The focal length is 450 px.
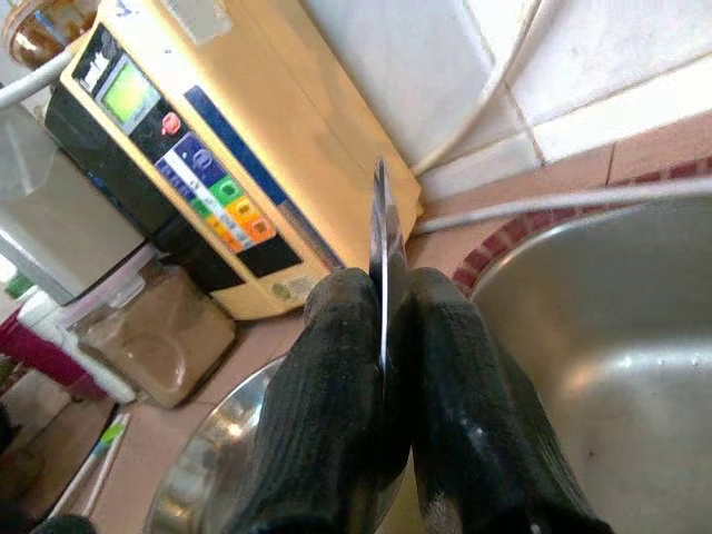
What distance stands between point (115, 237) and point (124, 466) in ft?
0.750

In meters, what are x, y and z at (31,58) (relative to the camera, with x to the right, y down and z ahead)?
(-0.306, -0.192, 0.413)

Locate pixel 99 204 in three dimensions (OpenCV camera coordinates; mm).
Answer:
(-259, -58, 443)

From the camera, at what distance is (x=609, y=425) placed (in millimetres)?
331

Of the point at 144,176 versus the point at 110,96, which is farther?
the point at 144,176

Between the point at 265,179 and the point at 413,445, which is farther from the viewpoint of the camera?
the point at 265,179

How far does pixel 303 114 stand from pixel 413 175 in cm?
15.4

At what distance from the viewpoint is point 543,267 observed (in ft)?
1.087

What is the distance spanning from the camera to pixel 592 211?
1.000 feet

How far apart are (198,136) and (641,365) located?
377 mm

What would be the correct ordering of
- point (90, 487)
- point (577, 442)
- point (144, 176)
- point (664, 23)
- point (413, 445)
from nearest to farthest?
1. point (413, 445)
2. point (664, 23)
3. point (577, 442)
4. point (144, 176)
5. point (90, 487)

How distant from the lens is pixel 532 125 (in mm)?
371

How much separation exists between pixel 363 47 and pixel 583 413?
1.191 feet

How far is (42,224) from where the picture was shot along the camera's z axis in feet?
1.339

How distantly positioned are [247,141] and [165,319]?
0.735ft

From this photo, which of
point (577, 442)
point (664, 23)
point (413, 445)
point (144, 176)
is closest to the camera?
point (413, 445)

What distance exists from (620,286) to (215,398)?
0.366 meters

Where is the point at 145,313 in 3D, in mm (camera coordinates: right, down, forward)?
(-204, 50, 425)

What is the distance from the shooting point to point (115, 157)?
38.8 centimetres

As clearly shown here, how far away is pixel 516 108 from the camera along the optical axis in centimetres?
36.8

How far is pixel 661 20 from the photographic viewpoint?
0.949ft

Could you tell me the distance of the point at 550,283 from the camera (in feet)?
1.097
